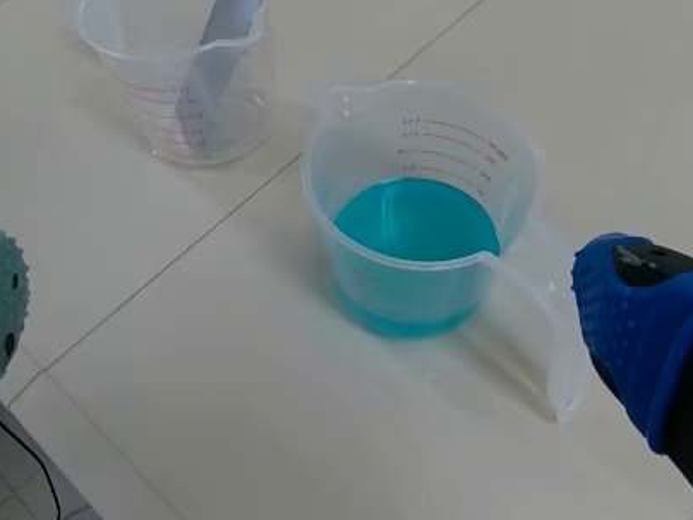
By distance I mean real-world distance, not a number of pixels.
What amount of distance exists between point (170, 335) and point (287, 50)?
0.202 m

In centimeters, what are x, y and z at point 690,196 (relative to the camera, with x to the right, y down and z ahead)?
(18.9, -3.5, 36.1)

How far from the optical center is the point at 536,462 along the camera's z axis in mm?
292

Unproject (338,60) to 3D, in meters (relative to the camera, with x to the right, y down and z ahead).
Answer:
(-0.005, -0.125, 0.420)

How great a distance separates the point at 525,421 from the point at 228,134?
0.690 feet

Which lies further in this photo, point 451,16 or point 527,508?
point 451,16

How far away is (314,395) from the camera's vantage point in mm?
311

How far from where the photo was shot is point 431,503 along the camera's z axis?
0.935 ft

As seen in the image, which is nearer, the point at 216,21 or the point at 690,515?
the point at 690,515

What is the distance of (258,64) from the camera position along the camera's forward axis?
0.327 metres

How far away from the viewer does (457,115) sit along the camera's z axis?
295mm

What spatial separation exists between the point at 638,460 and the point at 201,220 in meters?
0.243

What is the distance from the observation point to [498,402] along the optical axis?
305 mm

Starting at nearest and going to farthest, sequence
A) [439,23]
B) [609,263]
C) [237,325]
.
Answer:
[609,263]
[237,325]
[439,23]

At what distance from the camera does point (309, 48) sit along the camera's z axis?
16.81 inches

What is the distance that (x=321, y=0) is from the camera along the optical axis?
451 mm

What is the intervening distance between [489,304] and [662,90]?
0.621 ft

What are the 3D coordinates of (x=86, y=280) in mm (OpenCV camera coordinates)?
(-133, 10, 346)

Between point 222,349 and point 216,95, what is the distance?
0.407 ft

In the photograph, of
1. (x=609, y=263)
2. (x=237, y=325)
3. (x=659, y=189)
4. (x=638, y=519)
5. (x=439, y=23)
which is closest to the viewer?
(x=609, y=263)

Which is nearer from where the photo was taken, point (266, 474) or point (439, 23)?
point (266, 474)

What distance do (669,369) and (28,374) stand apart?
0.999ft

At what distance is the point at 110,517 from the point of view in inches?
11.26
